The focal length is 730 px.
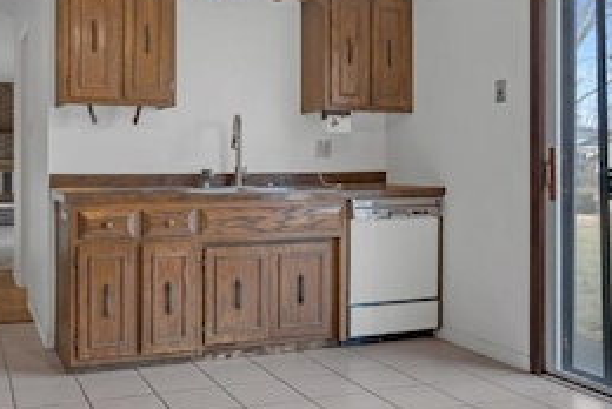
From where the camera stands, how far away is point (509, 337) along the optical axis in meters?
4.11

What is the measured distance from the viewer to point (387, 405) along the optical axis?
11.0 ft

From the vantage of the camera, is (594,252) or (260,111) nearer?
(594,252)

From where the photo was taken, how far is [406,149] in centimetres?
489

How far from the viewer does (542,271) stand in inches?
154

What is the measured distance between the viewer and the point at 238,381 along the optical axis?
364cm

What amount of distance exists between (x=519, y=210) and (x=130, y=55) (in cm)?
226

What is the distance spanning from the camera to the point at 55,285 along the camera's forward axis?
397 centimetres

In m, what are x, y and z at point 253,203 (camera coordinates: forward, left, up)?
(4.00, 0.30, 0.01)

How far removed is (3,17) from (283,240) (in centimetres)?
437

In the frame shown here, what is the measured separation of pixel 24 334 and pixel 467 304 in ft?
8.89

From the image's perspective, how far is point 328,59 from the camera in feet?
14.9

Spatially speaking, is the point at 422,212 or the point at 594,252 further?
the point at 422,212

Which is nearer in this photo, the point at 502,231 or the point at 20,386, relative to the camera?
the point at 20,386

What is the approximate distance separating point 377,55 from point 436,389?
2.13 m

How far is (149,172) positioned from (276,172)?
856mm

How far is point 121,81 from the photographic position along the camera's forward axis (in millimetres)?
3898

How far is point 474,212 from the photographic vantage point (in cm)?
433

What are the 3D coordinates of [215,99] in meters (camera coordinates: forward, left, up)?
(4.57, 0.59, 0.67)

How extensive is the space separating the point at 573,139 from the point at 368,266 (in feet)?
4.35

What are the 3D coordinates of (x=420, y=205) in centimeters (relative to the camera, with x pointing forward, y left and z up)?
(453, -68, 0)
